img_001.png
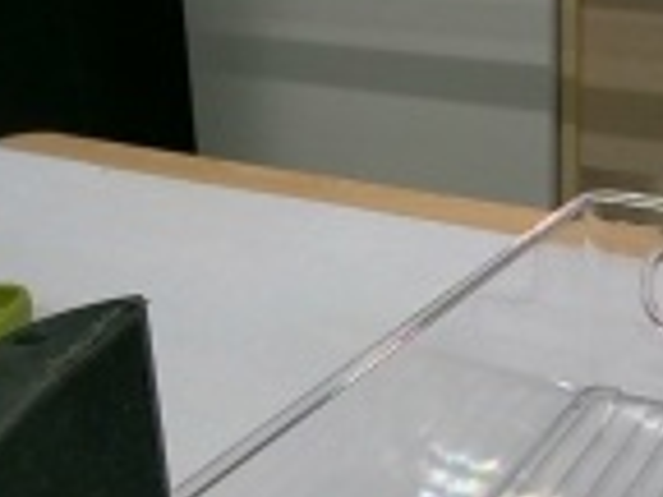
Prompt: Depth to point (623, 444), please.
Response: 0.31 meters.

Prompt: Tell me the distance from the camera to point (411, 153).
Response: 1.76 meters.

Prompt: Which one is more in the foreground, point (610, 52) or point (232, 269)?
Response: Point (232, 269).

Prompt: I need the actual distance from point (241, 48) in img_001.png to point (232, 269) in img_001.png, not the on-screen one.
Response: 1.48 meters.

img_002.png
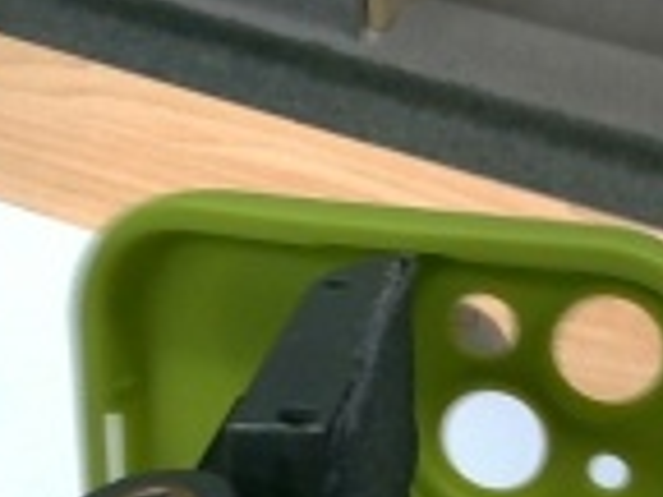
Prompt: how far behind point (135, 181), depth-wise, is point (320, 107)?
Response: 1.09 meters.

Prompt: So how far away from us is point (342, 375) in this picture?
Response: 0.08 meters.

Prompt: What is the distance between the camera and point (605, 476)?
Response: 0.11 meters.

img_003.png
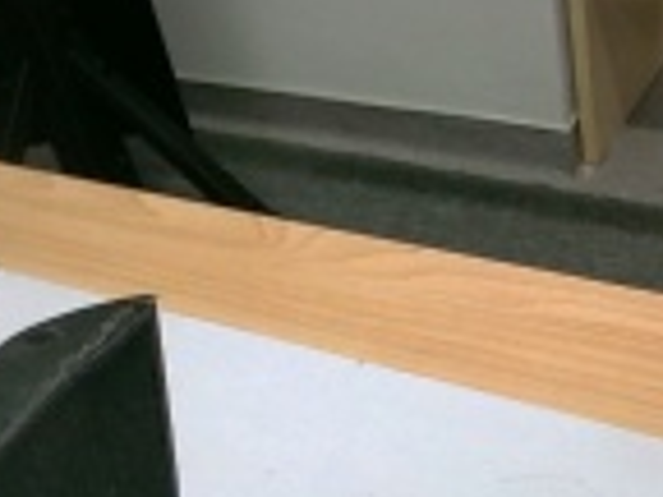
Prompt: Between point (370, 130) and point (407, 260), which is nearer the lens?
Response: Point (407, 260).

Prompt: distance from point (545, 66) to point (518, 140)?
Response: 0.16 meters.

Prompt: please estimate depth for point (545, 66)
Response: 1.52 meters.

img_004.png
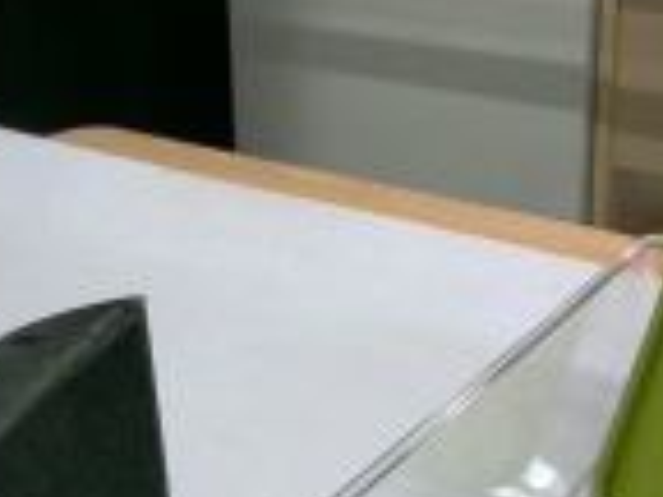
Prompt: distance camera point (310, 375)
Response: 0.41 meters.

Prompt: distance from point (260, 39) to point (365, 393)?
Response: 1.64 meters.

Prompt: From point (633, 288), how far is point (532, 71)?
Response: 1.35 meters.

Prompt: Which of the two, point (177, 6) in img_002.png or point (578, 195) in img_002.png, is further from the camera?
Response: Point (177, 6) in img_002.png.

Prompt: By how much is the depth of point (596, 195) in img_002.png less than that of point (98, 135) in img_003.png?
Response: 0.40 meters.

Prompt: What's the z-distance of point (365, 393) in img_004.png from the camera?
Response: 0.39 meters.

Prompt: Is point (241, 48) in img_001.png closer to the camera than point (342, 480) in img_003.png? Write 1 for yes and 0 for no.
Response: 0

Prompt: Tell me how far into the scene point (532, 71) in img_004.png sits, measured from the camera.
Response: 1.62 meters.

